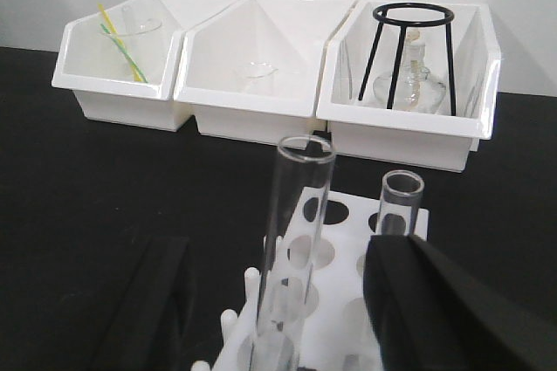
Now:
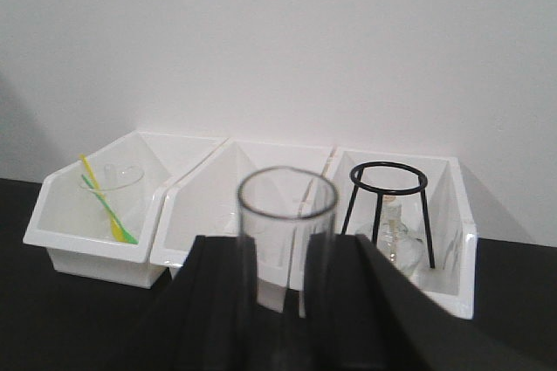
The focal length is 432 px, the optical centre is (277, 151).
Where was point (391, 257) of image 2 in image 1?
[412, 97]
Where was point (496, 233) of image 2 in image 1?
[521, 87]
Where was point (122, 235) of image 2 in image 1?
hidden
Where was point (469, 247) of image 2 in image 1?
[493, 72]
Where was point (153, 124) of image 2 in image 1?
out of view
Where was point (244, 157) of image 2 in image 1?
[263, 14]
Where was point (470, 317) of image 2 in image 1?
[486, 137]
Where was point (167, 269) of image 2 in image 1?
[192, 115]
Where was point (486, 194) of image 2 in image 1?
[516, 44]
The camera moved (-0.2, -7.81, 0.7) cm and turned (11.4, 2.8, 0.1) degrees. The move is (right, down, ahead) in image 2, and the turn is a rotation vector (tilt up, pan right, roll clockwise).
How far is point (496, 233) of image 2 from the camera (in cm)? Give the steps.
In image 1: (521, 87)
Lens distortion: small
Without the rotation = (521, 87) rotated by (-11.4, -2.8, -0.1) degrees = (492, 174)
Disparity in y = 174 − 233 = -59 px
Pixels from centre = 174 − 151 = 23 px
Depth = (focal length × move down − pixels from centre × move ahead) ÷ disparity = (432 × (-7.81) − 23 × 0.7) ÷ (-59) = (-3373.92 − 16.1) ÷ (-59) = -3390.02 ÷ (-59) = 57.5 cm
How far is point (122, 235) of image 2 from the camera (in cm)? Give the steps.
In image 1: hidden, so can't triangulate
Depth by eye ≈ 55.7 cm
